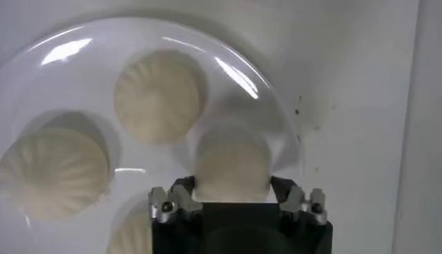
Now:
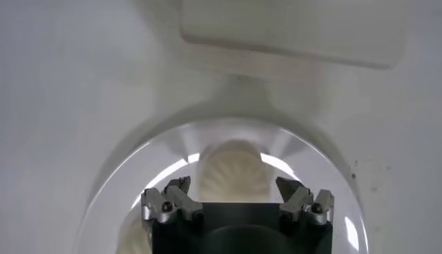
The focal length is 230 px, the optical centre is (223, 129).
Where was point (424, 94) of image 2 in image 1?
[375, 33]
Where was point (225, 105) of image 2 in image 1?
[157, 14]
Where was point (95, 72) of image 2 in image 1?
out of view
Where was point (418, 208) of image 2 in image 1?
[360, 151]
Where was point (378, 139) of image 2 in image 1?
[325, 75]
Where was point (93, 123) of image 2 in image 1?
out of view
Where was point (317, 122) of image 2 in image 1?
[260, 48]
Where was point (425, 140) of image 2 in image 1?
[372, 82]
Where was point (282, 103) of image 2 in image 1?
[223, 21]
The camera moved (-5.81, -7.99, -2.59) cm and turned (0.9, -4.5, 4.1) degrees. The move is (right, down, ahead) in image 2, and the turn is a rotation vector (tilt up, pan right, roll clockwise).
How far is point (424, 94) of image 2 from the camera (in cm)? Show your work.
Match in image 1: (375, 33)
Lens distortion: small
Without the rotation = (375, 33) rotated by (-0.9, 4.5, -4.1) degrees = (394, 20)
Disparity in y = 20 - 94 = -74 px
Pixels from centre = 20 - 129 = -109 px
Depth = (focal length × move down - pixels from centre × move ahead) / disparity = (230 × (-7.99) - (-109) × (-2.59)) / (-74) = (-1837.7 - 282.31) / (-74) = -2120.01 / (-74) = 28.6 cm
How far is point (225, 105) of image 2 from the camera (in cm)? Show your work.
Match in image 1: (157, 14)
Lens distortion: small
Without the rotation = (157, 14) rotated by (-0.9, 4.5, -4.1) degrees = (169, 25)
Disparity in y = 25 - 105 = -80 px
Pixels from centre = 25 - 129 = -104 px
Depth = (focal length × move down - pixels from centre × move ahead) / disparity = (230 × (-7.99) - (-104) × (-2.59)) / (-80) = (-1837.7 - 269.36) / (-80) = -2107.06 / (-80) = 26.3 cm
